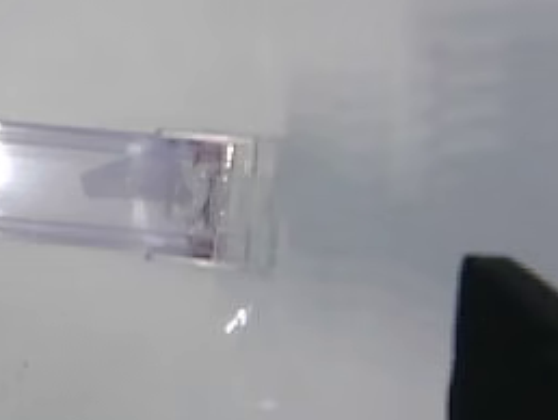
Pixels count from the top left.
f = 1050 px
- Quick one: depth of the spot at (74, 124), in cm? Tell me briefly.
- The z-distance from the camera to the spot at (74, 124) is 30.6 centimeters.
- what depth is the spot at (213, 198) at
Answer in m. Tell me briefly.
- Along the camera's viewing axis, the spot at (213, 198) is 0.309 meters out.
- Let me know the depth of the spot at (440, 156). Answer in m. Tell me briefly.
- The range from the camera to the spot at (440, 156) is 0.309 meters.
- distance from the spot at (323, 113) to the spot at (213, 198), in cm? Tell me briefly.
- Taking depth into account, the spot at (323, 113) and the spot at (213, 198) are 4.0 centimeters apart.
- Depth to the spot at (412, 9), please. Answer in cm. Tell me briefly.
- The depth of the spot at (412, 9) is 30.4 centimeters.
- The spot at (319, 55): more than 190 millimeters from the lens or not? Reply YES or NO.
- YES
